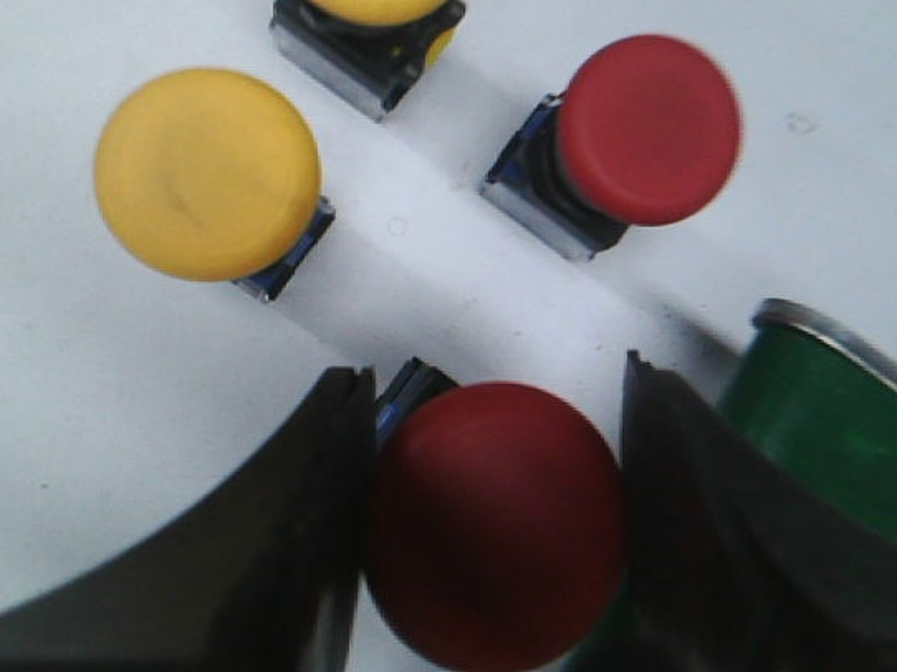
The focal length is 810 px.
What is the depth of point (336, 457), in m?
0.10
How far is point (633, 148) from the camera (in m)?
0.16
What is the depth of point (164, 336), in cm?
20.9
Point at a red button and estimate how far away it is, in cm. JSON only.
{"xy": [649, 113], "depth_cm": 16.1}
